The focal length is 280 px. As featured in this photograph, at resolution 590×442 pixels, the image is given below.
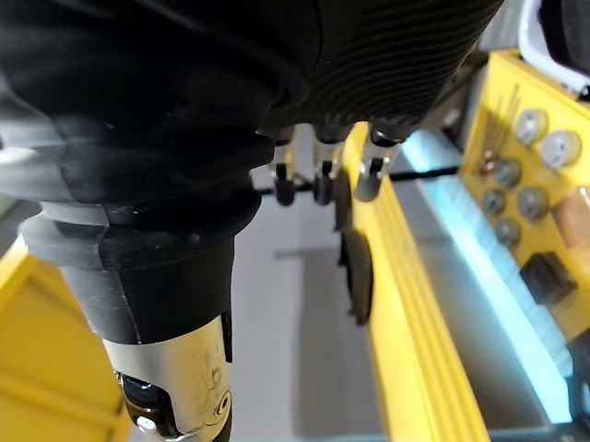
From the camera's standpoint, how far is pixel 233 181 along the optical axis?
7.0 centimetres

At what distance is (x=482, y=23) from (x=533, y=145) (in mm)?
764

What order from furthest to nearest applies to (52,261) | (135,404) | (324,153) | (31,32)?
1. (324,153)
2. (135,404)
3. (52,261)
4. (31,32)

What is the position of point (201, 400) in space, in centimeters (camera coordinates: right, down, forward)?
(-2.7, 5.3, 8.8)

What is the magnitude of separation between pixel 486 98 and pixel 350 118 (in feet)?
3.025

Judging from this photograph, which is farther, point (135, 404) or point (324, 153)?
point (324, 153)

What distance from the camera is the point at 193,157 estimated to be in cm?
5.4

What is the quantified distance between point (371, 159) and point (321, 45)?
9.4cm

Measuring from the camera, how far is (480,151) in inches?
31.86

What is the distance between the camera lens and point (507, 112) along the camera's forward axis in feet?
2.288

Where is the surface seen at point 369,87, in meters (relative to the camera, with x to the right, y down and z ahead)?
(0.023, -0.041, 0.079)

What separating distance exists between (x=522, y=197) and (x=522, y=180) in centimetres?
6.9

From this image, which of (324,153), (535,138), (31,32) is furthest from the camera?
(535,138)

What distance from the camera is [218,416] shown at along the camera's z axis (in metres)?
0.096

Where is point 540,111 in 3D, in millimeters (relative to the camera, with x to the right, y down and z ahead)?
(552, -263, 602)

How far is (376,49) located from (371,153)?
0.261ft

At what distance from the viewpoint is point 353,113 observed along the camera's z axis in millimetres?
90

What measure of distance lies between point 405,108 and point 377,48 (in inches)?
1.07

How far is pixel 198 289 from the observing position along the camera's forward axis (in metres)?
0.077

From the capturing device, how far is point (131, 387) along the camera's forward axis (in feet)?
0.268

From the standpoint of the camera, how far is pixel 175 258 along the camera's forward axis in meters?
0.063

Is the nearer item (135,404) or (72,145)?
(72,145)

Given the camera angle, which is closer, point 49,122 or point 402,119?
point 49,122
